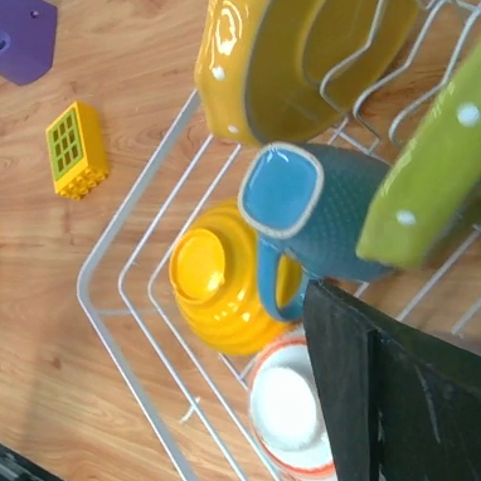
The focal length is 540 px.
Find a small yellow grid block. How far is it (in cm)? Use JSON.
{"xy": [76, 151], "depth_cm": 61.9}
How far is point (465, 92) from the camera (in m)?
0.176
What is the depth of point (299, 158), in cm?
28.5
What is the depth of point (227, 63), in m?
0.279
